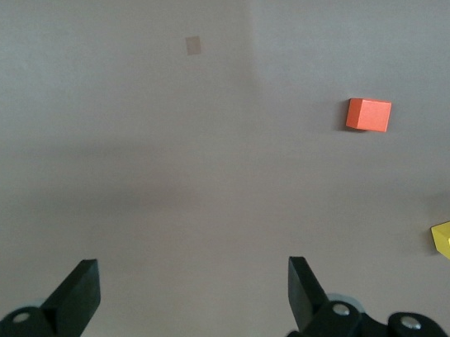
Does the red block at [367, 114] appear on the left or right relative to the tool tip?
right
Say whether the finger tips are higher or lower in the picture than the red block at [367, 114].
lower
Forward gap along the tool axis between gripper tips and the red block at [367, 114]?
35.3 centimetres
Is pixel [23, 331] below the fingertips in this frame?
yes
